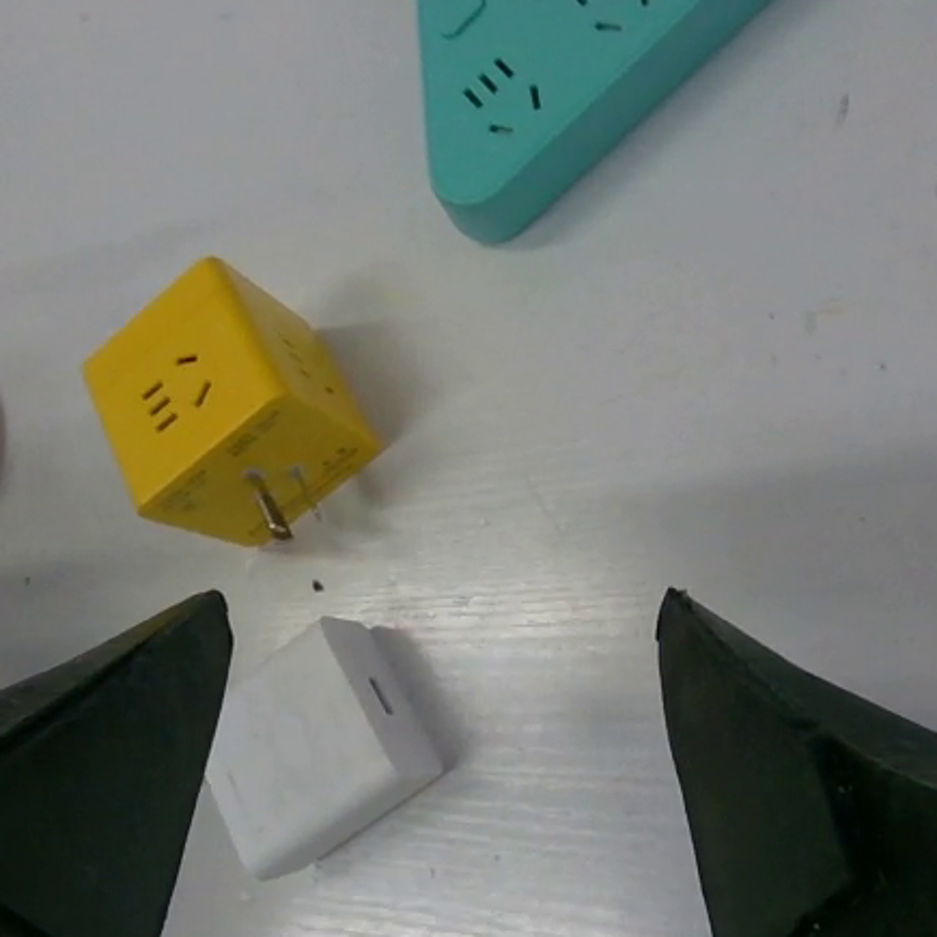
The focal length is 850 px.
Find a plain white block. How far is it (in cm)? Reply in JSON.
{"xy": [326, 744], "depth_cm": 23.3}
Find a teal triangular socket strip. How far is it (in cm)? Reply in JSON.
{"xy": [571, 74], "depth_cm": 24.7}
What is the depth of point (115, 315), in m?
0.347
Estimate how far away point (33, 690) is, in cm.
9.9
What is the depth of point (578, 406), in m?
0.258
